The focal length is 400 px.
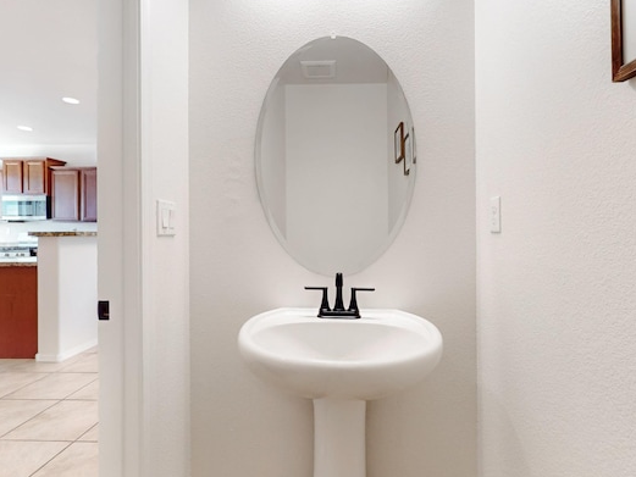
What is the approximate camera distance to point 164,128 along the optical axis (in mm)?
1346

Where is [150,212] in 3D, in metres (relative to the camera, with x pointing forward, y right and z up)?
(1.23, -0.51, 0.08)

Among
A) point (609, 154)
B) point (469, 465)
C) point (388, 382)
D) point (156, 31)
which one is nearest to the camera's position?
point (609, 154)

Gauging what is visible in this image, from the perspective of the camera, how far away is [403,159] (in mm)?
1541

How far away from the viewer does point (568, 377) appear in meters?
0.90

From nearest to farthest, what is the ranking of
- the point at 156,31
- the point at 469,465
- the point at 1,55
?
1. the point at 156,31
2. the point at 469,465
3. the point at 1,55

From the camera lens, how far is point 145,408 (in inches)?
47.0

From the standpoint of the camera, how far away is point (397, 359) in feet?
3.33

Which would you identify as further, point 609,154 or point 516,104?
point 516,104

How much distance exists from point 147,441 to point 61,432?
1.58 meters

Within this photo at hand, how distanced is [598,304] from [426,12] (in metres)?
1.25

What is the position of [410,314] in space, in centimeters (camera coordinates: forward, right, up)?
(149, 35, -29)

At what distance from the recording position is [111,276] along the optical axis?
3.81ft

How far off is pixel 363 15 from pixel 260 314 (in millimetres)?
1232

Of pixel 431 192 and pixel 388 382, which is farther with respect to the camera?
pixel 431 192

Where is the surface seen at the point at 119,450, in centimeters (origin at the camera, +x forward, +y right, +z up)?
(117, -57, -61)

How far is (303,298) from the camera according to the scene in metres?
1.57

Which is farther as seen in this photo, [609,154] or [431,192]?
[431,192]

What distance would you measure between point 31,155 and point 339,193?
7747 mm

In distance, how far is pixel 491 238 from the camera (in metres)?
1.37

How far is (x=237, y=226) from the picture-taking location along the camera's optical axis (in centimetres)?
158

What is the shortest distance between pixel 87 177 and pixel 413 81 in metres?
6.60

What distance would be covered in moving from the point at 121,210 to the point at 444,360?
1233mm
